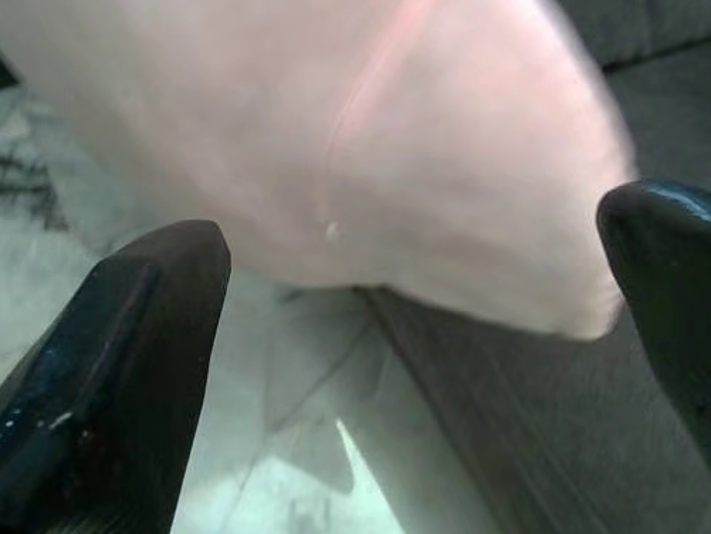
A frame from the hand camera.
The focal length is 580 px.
[request] quick check: point (606, 418) or point (65, 192) closer to cam?
[reply] Point (606, 418), I think.
[request] How far is point (582, 378) from me, looking through this camera?
[reply] That's 37.8 centimeters.
[request] Compute the depth of point (693, 375) in camera coordinates.
[reply] Somewhere near 8.3 centimeters.
[request] So is point (528, 411) further from the camera than 20 centimeters, would you say? (yes/no)
[reply] yes
[request] Please estimate how far point (65, 192) lies from point (528, 411).
[reply] Best guess: 70.5 centimeters.
[request] what's the real distance point (203, 31) to point (693, 375)
[reply] Just about 15.8 centimeters.
